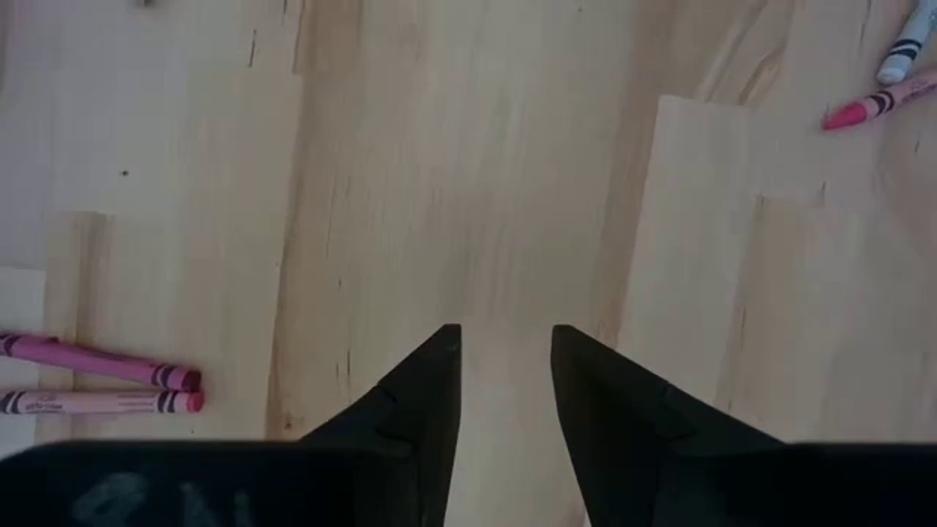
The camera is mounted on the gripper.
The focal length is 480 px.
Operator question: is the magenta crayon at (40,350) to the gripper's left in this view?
yes

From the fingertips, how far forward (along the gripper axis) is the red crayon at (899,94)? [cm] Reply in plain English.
9.9 cm forward.

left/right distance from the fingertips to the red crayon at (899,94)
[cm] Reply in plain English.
Roughly 15.6 cm right for the red crayon at (899,94).

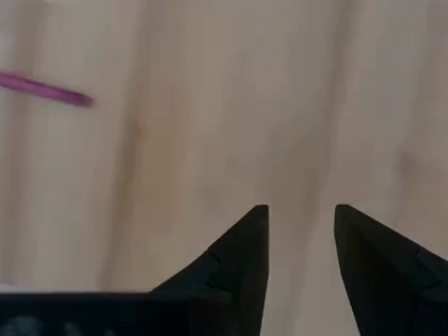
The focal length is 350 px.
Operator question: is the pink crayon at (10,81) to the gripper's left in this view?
yes

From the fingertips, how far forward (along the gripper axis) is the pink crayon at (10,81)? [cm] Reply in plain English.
14.2 cm forward.

